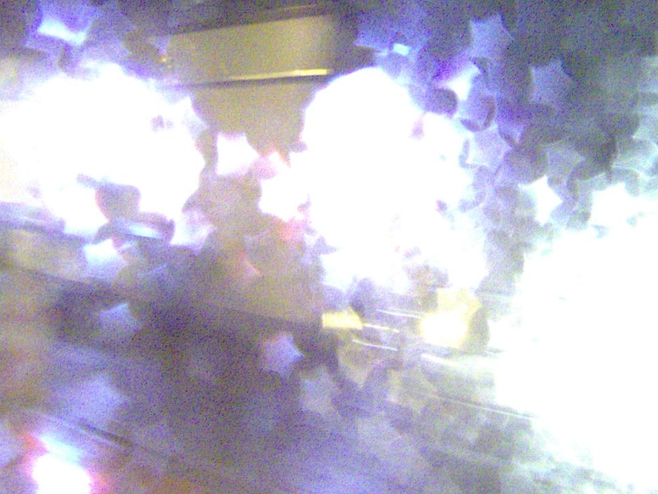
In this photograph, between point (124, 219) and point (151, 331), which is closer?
point (151, 331)

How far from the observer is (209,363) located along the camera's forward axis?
7.91 metres

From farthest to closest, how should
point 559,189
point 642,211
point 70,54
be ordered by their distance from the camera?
point 642,211 > point 559,189 > point 70,54

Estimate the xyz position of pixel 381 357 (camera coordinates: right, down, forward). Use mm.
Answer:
(669, 1348, 8949)

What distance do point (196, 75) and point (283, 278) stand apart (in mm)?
3562

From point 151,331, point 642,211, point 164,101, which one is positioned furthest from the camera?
point 642,211

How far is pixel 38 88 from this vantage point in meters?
14.3

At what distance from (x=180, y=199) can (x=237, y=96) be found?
6.06 feet

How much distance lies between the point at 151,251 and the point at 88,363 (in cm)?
287

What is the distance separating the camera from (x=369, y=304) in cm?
1099

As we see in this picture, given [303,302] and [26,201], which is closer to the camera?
[303,302]

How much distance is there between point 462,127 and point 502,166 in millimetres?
1981

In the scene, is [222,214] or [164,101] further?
[164,101]

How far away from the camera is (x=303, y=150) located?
978 cm

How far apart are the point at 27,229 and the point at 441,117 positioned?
6.95 meters

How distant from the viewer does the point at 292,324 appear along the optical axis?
9.77m

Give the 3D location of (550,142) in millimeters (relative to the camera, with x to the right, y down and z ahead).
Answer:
(4874, -2205, 15533)

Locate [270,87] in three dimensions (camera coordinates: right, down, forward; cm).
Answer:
(-81, -217, 1027)

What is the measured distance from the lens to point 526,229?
15191 mm

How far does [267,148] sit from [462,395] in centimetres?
442

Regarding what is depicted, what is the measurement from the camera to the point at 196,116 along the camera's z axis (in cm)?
1126

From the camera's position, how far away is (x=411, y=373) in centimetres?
861

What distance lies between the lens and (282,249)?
990cm
